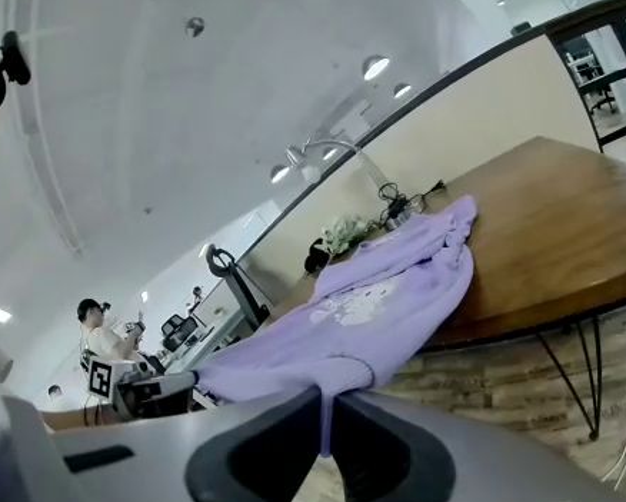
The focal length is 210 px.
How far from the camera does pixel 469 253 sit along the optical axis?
0.255 m

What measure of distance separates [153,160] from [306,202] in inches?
141.18

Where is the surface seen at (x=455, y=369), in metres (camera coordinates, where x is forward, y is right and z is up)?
(0.776, 0.656, -0.533)

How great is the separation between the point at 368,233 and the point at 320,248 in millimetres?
179

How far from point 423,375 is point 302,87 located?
5065 mm

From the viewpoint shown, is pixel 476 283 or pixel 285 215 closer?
pixel 476 283

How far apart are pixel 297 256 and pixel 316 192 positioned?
37.3cm

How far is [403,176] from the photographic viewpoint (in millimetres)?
689

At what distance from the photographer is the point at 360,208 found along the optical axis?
0.827 meters

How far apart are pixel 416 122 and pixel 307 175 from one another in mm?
377

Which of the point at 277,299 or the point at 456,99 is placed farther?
the point at 277,299

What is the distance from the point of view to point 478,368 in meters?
0.699

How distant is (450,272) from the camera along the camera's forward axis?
23.8 cm

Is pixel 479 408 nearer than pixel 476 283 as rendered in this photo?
No

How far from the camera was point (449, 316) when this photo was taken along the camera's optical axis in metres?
0.205

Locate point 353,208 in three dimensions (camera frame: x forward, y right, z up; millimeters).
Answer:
(843, 158, 171)

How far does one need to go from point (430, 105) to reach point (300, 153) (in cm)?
41.8

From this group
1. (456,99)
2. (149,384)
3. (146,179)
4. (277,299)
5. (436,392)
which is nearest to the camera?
(149,384)

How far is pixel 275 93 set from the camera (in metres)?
3.726

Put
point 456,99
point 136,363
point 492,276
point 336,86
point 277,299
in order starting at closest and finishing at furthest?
1. point 492,276
2. point 136,363
3. point 456,99
4. point 277,299
5. point 336,86

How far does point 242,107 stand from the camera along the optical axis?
11.672 feet

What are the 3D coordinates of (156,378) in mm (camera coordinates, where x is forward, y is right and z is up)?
(264, -252, -190)

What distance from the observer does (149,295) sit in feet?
13.854
